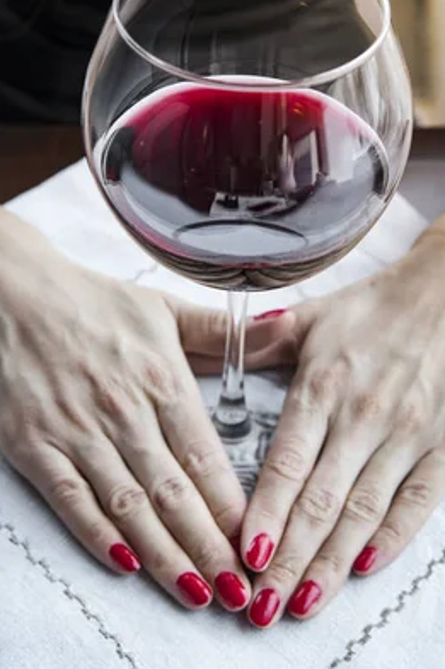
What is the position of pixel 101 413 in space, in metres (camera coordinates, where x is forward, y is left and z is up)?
(0.54, 0.06, -0.04)

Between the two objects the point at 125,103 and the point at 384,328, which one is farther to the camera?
the point at 384,328

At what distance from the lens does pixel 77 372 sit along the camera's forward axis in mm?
553

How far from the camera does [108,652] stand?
47 centimetres

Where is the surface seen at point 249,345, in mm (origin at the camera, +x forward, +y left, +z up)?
(582, -14, -6)

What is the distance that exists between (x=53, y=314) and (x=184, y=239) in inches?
5.5

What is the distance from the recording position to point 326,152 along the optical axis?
446 millimetres

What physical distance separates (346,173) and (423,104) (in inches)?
52.4

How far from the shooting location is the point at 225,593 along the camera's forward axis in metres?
0.48

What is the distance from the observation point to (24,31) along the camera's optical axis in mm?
958

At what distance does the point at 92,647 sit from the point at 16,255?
22 centimetres

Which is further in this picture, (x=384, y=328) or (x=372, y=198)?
(x=384, y=328)

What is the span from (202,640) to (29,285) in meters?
0.21

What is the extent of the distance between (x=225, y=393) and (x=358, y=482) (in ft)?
0.25

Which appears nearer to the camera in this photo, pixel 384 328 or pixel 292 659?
pixel 292 659

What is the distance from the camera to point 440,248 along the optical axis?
62 cm

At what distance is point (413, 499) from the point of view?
520 millimetres

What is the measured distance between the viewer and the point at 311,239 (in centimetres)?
46

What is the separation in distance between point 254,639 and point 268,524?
0.05 m

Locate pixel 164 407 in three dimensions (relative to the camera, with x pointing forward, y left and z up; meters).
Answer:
(0.54, 0.03, -0.03)

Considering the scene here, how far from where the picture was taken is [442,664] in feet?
1.55
